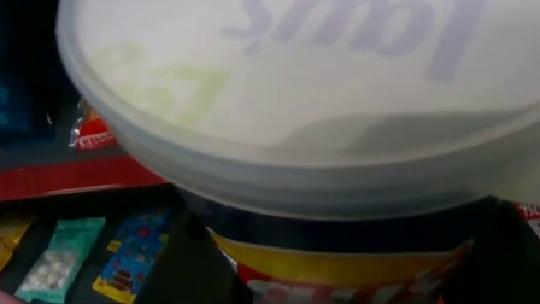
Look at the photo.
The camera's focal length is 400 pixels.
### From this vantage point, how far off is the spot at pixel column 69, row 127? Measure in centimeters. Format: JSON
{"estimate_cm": 59.9}

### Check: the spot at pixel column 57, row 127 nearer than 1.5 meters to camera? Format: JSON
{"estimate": true}

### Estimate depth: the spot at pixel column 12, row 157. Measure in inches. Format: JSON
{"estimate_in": 22.7}

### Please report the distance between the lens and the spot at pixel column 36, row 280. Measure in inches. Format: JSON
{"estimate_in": 37.8}

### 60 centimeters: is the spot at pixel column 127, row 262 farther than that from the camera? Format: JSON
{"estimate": true}

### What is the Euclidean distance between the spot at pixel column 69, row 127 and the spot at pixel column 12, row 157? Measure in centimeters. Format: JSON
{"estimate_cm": 7.9}

